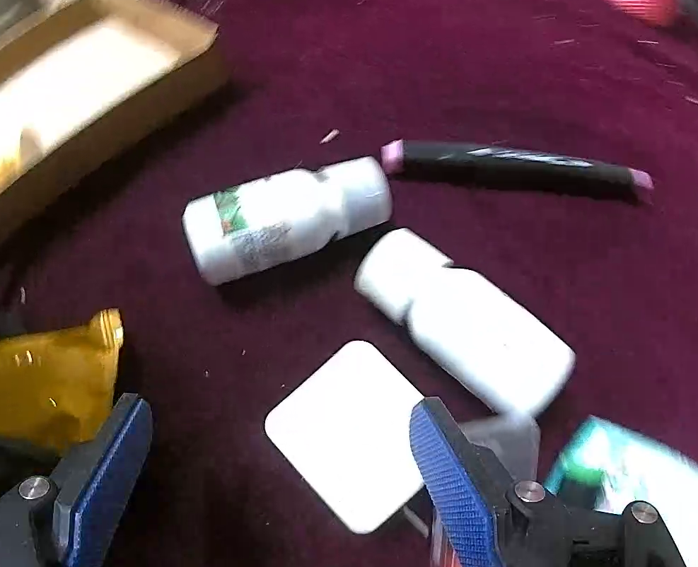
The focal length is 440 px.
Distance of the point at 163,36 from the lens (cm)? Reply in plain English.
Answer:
Along the camera's viewing axis, the point at 163,36 is 25.1 cm out.
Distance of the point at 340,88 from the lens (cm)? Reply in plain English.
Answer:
Along the camera's viewing axis, the point at 340,88 is 24.7 cm out.
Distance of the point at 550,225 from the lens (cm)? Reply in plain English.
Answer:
Along the camera's viewing axis, the point at 550,225 is 19.9 cm out.
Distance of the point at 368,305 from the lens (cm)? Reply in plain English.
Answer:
Along the camera's viewing axis, the point at 368,305 is 17.9 cm out.
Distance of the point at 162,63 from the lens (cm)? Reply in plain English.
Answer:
Along the camera's viewing axis, the point at 162,63 is 25.9 cm out.
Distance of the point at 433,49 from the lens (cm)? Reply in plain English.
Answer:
Along the camera's viewing axis, the point at 433,49 is 27.1 cm out.
